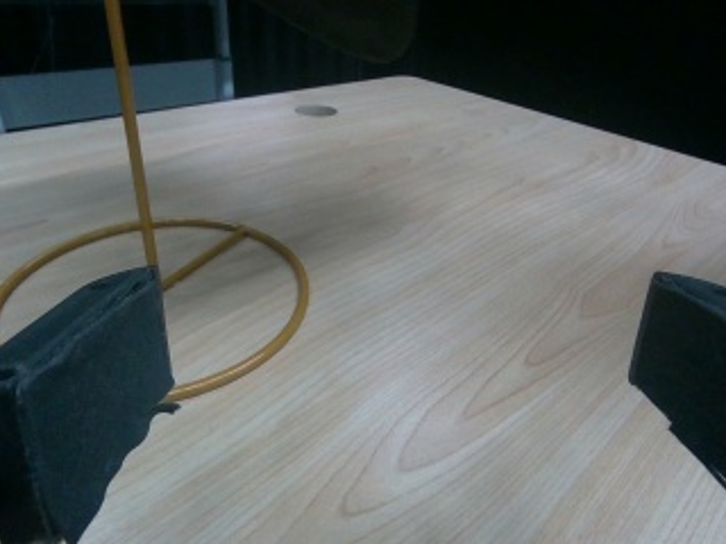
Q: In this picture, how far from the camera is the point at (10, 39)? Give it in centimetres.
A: 152.1 centimetres.
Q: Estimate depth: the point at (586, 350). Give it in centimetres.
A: 25.0 centimetres.
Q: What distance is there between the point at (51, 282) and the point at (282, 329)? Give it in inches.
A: 5.3 inches.
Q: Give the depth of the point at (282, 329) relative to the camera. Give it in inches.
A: 9.6 inches.
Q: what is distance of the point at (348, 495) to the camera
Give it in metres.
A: 0.174 metres.
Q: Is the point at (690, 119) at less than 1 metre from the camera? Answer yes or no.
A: Yes.
